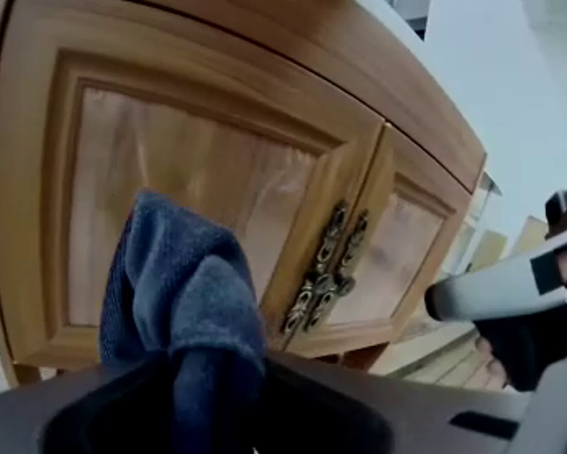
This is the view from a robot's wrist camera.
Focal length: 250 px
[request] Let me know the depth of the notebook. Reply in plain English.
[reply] The camera can't see the notebook from here.
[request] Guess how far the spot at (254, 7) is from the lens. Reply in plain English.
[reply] Depth: 4.8 inches.
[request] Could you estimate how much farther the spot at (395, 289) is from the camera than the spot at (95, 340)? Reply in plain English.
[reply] 8.7 inches, approximately.
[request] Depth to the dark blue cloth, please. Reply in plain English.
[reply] 2.8 inches, roughly.
